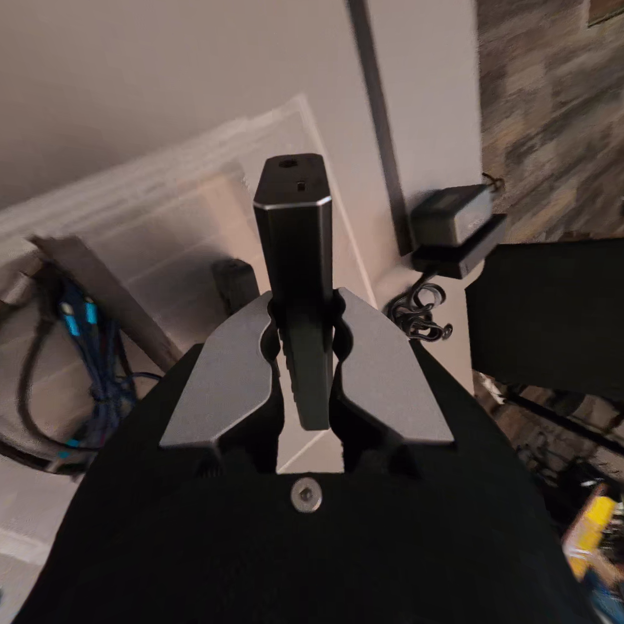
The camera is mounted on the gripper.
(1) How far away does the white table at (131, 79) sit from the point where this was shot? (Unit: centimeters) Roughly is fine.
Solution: about 17 cm
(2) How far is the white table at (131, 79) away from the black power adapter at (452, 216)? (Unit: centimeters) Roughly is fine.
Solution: about 30 cm
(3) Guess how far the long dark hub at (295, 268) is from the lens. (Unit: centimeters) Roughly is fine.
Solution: about 9 cm
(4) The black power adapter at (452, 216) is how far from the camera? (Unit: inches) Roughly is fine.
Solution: about 11 in
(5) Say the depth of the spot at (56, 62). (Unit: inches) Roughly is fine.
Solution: about 6 in
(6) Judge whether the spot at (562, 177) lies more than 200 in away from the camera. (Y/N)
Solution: N
